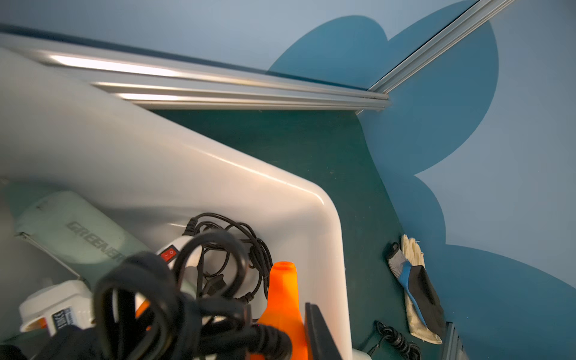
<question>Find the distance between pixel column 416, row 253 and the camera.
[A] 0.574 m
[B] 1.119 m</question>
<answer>[A] 0.574 m</answer>
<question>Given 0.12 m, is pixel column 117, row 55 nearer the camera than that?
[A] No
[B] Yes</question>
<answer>[A] No</answer>
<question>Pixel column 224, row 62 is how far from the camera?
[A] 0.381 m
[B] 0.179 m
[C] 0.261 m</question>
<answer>[C] 0.261 m</answer>
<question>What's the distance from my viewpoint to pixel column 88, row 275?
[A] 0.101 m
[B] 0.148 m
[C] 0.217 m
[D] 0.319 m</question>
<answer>[B] 0.148 m</answer>
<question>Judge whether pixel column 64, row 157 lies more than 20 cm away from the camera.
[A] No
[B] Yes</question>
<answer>[A] No</answer>
